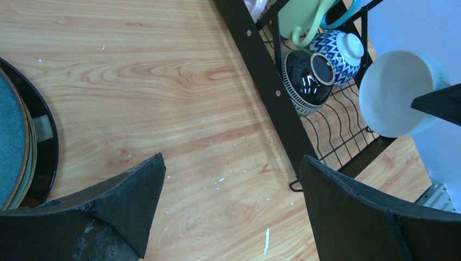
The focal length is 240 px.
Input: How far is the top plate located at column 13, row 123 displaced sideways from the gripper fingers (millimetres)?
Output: 167 millimetres to the left, approximately.
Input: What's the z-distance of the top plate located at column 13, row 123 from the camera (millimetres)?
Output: It's 178 millimetres away.
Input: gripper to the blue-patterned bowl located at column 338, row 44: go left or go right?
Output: The answer is right.
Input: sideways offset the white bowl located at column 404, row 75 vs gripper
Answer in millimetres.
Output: Close to 216 millimetres to the right.
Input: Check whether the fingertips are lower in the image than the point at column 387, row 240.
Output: No.
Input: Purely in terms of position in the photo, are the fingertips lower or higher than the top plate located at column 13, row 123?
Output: In the photo, the fingertips appear lower than the top plate located at column 13, row 123.
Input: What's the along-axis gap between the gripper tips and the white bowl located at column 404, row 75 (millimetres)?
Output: Still 162 millimetres.
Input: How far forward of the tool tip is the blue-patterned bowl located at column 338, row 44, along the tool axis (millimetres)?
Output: About 312 millimetres.
